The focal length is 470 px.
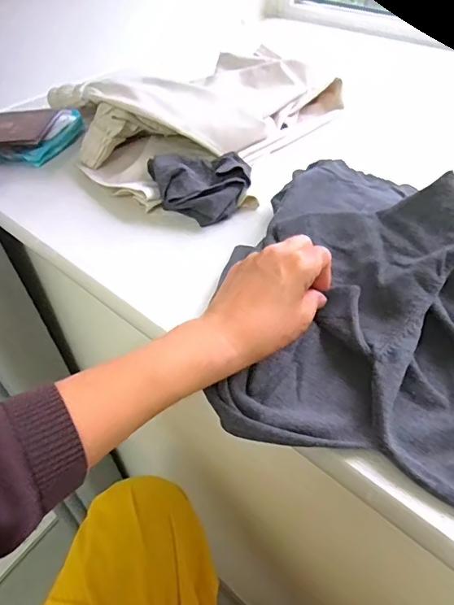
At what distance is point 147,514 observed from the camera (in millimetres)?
538

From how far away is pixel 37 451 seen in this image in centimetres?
27.7

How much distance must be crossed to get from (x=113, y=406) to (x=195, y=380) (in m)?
0.057

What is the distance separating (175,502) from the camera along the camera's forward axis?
58.5 centimetres

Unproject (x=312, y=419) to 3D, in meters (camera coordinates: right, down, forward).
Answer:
(0.066, 0.089, 0.362)

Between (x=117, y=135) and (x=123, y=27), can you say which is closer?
(x=117, y=135)

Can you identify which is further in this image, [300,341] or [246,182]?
[246,182]

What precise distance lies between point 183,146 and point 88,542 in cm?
53.0

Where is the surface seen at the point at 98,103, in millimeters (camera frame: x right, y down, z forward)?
(-164, -252, 601)

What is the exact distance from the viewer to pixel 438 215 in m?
0.429

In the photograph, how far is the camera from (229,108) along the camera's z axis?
645 millimetres

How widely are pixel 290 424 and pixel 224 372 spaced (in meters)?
0.069

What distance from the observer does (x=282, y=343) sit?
0.351 metres

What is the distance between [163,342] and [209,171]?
1.097 feet

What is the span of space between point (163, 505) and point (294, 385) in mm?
279

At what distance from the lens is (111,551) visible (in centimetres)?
50.2

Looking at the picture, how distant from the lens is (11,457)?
268mm

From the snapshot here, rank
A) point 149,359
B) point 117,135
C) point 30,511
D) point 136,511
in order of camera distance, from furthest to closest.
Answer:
point 117,135
point 136,511
point 149,359
point 30,511

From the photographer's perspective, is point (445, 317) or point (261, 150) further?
point (261, 150)

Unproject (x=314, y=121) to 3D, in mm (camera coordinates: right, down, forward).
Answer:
(134, -277, 725)

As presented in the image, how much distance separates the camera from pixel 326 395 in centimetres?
38.1

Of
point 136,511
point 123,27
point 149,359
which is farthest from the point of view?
point 123,27

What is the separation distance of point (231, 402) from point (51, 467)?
0.442 feet
